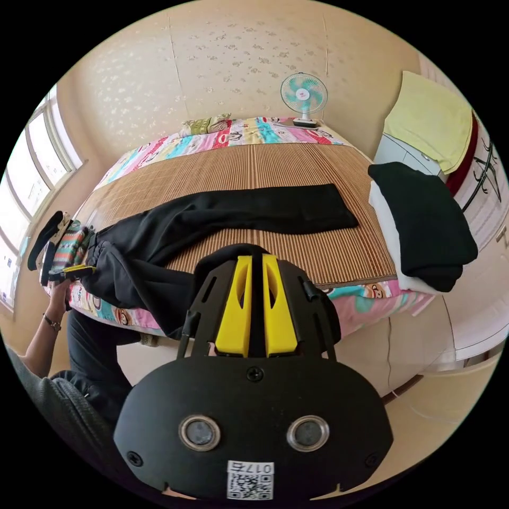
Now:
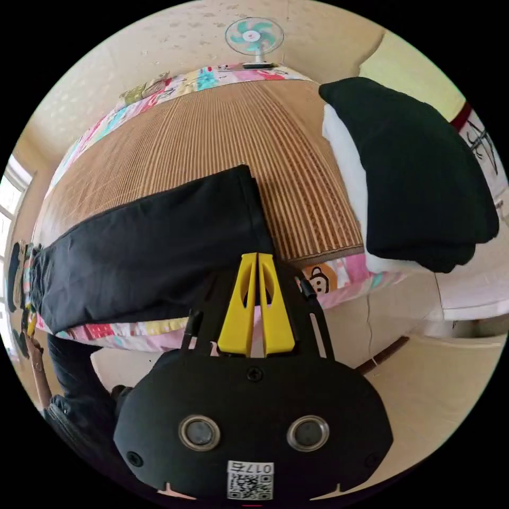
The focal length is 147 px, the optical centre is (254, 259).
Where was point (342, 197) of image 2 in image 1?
[380, 244]
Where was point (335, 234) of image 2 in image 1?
[380, 264]
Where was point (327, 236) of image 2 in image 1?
[376, 265]
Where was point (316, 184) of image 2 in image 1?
[369, 236]
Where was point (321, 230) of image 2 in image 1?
[373, 262]
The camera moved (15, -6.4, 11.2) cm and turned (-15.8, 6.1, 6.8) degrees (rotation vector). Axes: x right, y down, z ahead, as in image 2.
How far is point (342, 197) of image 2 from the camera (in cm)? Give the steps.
Match in image 1: (380, 244)
Lens distortion: too large to triangulate
Estimated depth ≈ 18.3 cm
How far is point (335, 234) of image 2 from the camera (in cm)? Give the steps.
Match in image 1: (380, 264)
Lens distortion: too large to triangulate
Estimated depth ≈ 17.3 cm
